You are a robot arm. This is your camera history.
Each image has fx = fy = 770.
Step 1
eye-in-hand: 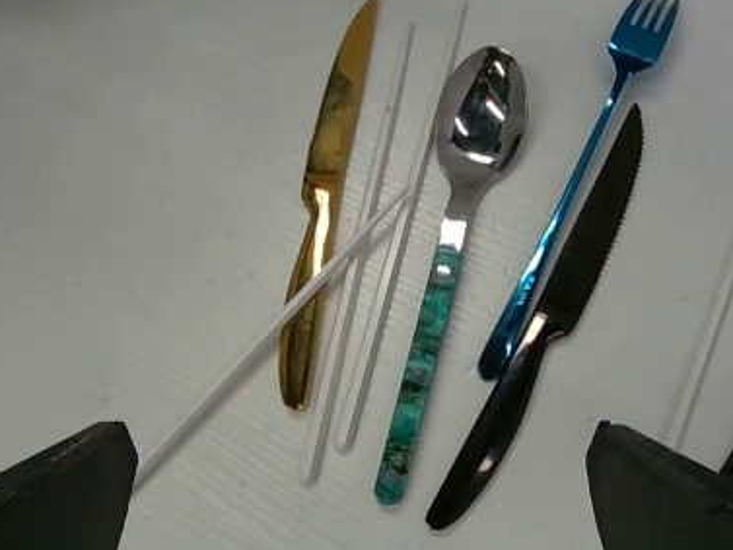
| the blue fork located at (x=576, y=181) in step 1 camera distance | 13.8 inches |
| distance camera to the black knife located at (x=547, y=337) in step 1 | 13.0 inches |
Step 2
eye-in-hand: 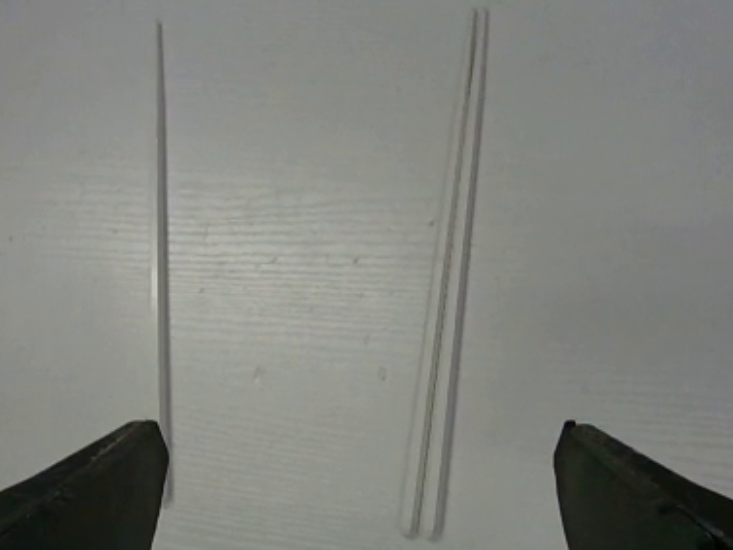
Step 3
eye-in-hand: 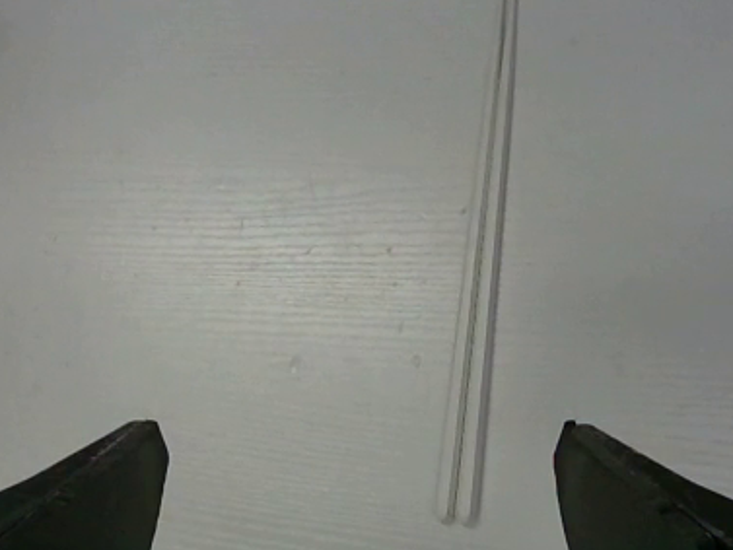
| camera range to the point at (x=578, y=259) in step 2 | 12.3 inches |
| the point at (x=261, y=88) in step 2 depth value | 14.3 inches |
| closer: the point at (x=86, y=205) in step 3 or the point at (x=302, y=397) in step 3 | The point at (x=302, y=397) in step 3 |
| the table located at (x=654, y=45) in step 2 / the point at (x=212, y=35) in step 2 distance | 7.9 inches |
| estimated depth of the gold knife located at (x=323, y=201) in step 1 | 14.4 inches |
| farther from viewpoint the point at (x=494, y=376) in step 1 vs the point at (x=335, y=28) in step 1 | The point at (x=335, y=28) in step 1 |
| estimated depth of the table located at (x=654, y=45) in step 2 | 13.2 inches |
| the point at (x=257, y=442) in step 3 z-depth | 12.6 inches |
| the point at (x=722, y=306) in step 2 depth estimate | 11.7 inches |
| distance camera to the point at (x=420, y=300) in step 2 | 12.5 inches |
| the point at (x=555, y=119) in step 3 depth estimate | 13.0 inches |
